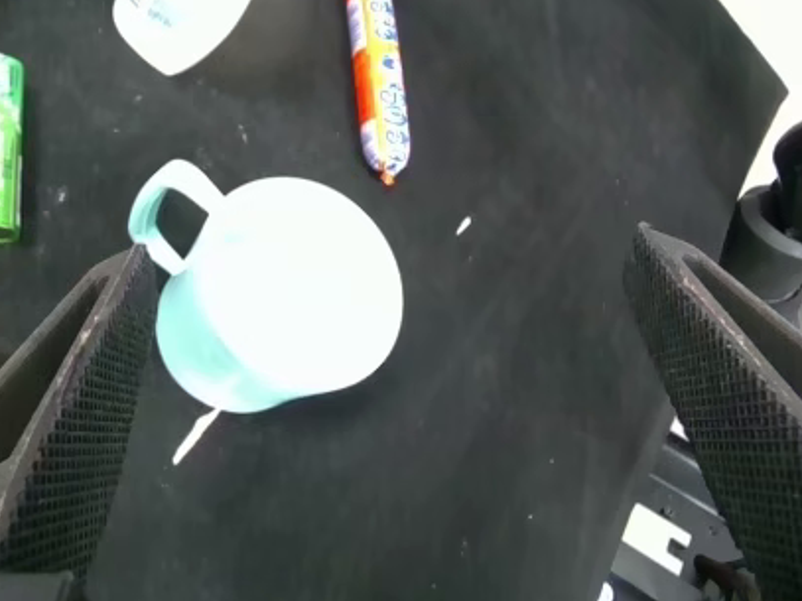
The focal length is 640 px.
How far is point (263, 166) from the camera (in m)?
0.337
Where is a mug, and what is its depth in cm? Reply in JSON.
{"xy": [282, 294], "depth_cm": 21.8}
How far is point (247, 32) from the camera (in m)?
0.361
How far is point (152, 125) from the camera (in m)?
0.315
